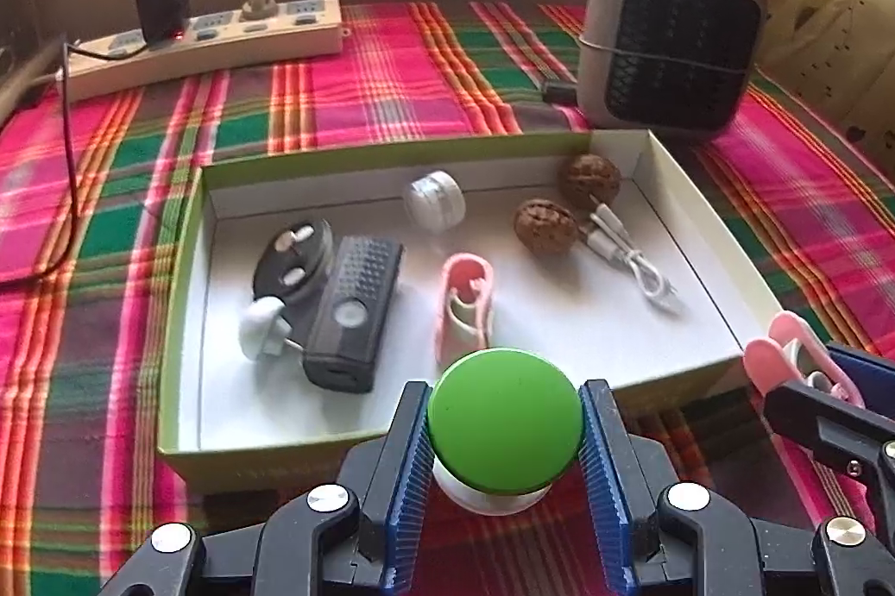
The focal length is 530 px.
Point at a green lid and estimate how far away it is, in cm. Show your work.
Location: (501, 411)
Endpoints: (427, 421), (582, 421)
Apparent span = 582 − 427 = 155 px
Physical span ≈ 3.2 cm
Depth = focal length × physical span / apparent span = 530 × 3.2 / 155 = 10.9 cm
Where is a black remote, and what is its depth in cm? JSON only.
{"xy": [338, 353], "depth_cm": 17.7}
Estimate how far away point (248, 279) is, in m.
0.219
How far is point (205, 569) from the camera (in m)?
0.062
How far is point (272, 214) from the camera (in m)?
0.247
